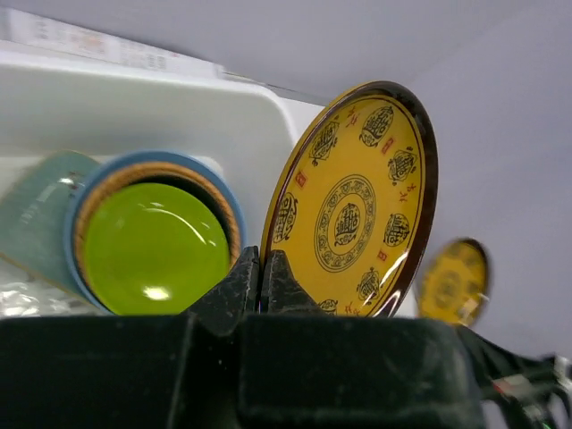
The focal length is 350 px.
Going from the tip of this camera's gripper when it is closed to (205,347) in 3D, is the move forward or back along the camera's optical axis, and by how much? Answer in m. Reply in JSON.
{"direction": "back", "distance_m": 0.106}

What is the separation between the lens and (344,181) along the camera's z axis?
0.182 metres

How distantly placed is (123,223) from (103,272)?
0.166ft

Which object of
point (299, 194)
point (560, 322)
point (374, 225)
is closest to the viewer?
point (299, 194)

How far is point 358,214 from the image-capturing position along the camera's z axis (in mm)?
199

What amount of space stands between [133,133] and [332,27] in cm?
37.1

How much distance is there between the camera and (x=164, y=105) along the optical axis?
0.360 meters

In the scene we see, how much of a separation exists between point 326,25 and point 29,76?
17.29 inches

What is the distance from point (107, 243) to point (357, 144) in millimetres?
270

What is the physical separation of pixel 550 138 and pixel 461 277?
0.991 ft

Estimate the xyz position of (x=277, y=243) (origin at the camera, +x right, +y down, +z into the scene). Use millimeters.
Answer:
(-1, 12, 161)

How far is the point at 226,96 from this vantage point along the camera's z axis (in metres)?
0.381

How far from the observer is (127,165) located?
374mm

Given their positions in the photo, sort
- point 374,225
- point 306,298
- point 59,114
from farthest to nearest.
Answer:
point 59,114 → point 374,225 → point 306,298

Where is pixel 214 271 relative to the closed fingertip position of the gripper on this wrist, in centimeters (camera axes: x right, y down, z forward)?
(-6.6, 4.3, 24.2)

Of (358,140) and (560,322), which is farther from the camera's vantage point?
(560,322)

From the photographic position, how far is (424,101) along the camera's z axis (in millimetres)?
752

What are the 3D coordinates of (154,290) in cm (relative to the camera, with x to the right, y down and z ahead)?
(-12.5, 7.2, 35.1)

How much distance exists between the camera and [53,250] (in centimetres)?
32.9

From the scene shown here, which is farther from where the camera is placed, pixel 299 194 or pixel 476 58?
pixel 476 58

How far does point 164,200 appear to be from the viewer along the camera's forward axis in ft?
1.242

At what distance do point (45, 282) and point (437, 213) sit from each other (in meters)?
0.697

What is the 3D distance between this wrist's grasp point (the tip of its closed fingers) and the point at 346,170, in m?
0.065

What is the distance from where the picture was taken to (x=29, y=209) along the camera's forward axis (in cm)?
33.0

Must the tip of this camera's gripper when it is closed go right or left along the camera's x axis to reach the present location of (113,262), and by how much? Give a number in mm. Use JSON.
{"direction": "left", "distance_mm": 155}

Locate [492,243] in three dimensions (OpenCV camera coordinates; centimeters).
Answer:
(40.3, 4.9, 65.9)

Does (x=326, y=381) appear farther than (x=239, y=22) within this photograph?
No
